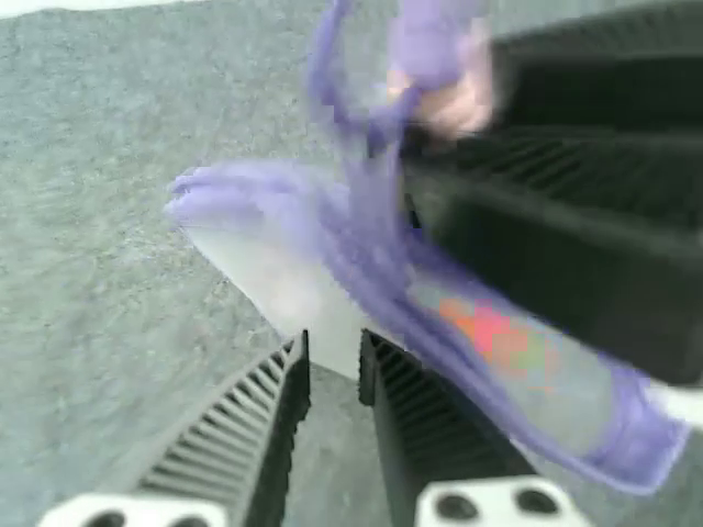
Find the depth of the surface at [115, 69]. 407 mm or so.
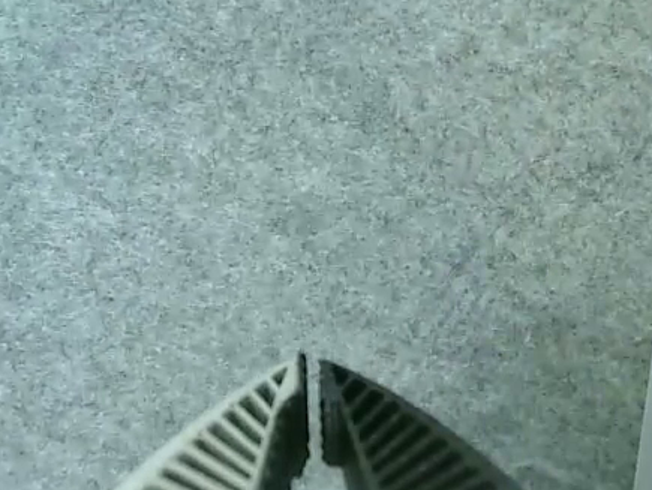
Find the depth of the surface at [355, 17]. 281 mm or so.
